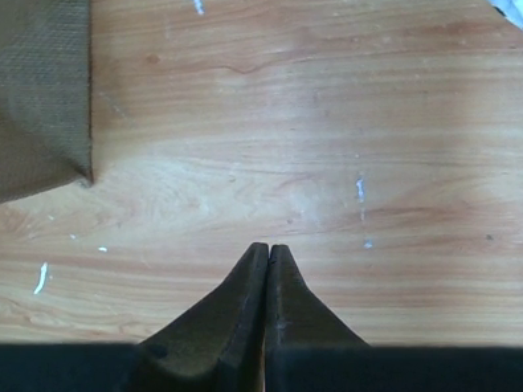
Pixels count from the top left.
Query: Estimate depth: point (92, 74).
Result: 0.328 m.
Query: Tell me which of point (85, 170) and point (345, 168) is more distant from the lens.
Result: Point (85, 170).
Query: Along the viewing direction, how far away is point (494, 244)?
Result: 0.262 m.
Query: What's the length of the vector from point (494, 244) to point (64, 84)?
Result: 0.262 m.
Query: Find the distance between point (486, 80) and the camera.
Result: 0.240 m.
